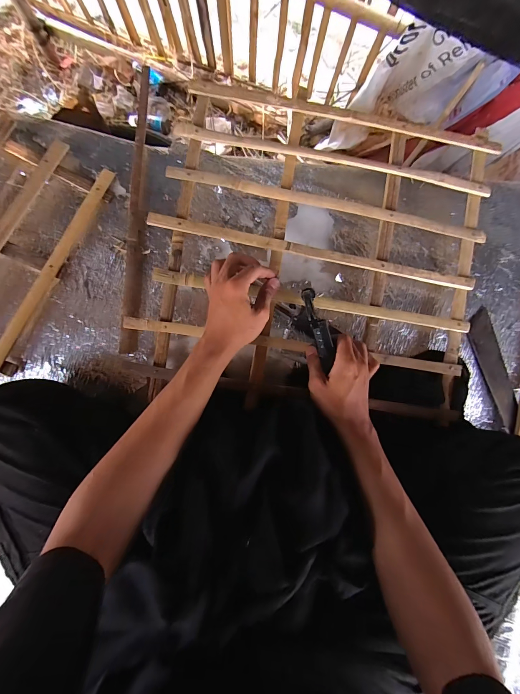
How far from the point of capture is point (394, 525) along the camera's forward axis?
0.35m

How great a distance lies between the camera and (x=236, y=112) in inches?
49.36

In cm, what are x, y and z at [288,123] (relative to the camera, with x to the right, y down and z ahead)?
(11.2, -87.5, 120.2)

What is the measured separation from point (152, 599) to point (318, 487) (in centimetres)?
20.6

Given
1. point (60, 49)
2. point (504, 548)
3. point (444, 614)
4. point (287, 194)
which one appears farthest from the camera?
point (60, 49)

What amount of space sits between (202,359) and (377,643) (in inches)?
15.88

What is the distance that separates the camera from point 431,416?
0.47 metres

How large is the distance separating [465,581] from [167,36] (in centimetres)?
189.0

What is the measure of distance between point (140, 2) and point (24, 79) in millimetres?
637

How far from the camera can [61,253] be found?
502mm

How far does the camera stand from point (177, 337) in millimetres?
497

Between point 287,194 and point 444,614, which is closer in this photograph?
point 444,614

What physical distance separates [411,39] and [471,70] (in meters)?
0.16

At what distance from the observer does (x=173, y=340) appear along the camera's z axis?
1.613 ft

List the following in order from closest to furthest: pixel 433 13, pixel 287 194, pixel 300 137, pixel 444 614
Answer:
pixel 444 614 < pixel 287 194 < pixel 433 13 < pixel 300 137

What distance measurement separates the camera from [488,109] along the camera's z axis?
0.76m

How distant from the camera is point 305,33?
1.02 metres

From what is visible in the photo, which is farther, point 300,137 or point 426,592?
point 300,137

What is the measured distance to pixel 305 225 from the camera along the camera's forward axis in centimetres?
53.0

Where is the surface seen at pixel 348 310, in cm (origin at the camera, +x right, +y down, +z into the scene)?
(13.8, -5.8, 48.0)

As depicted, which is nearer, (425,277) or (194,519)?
(194,519)

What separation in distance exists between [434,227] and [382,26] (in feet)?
2.58

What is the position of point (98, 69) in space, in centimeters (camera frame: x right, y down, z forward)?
(-71.1, -122.1, 135.1)
